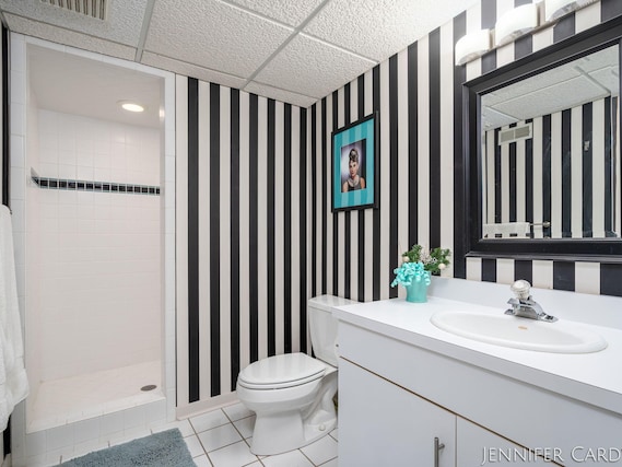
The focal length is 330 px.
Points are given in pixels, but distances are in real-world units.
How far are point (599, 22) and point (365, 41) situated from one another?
38.8 inches

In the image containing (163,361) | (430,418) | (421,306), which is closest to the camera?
(430,418)

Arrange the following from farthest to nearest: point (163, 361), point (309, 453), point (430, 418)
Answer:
point (163, 361)
point (309, 453)
point (430, 418)

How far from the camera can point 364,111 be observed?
6.76 feet

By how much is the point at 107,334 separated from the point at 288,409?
75.3 inches

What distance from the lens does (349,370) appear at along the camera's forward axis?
4.36ft

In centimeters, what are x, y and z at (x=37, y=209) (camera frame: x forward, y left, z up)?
(248, 197, 17)

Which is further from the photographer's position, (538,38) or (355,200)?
(355,200)

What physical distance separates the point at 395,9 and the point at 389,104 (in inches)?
19.3

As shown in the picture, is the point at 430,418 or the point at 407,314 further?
the point at 407,314

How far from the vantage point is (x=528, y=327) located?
111 cm

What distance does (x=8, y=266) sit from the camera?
1317 mm

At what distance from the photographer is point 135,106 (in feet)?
8.29

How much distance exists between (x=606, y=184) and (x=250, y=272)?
6.55ft

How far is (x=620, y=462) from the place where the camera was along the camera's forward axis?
0.61 m

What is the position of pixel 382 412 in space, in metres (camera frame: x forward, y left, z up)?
(1.15, -0.25, -0.63)

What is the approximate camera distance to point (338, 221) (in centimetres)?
229

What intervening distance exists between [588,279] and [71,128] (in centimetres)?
341

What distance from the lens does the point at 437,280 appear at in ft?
5.13

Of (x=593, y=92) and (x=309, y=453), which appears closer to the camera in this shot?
(x=593, y=92)

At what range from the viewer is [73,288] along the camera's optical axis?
270 centimetres

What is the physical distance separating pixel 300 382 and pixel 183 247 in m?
1.11

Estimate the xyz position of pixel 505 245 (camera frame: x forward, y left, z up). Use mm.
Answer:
(1313, -794, -49)
